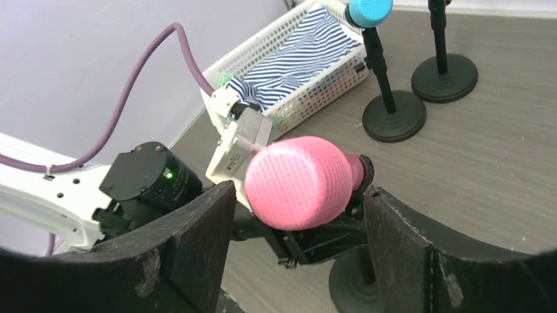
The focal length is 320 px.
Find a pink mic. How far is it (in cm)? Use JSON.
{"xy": [303, 177], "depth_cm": 12.0}
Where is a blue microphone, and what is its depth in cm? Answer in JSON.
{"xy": [369, 7], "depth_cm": 31.5}
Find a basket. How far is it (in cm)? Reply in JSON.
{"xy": [339, 78], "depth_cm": 59.1}
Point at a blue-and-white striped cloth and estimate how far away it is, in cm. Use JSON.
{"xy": [318, 44], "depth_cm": 68.2}
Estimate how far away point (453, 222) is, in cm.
42.7
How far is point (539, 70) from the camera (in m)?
0.50
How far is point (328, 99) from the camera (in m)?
0.63
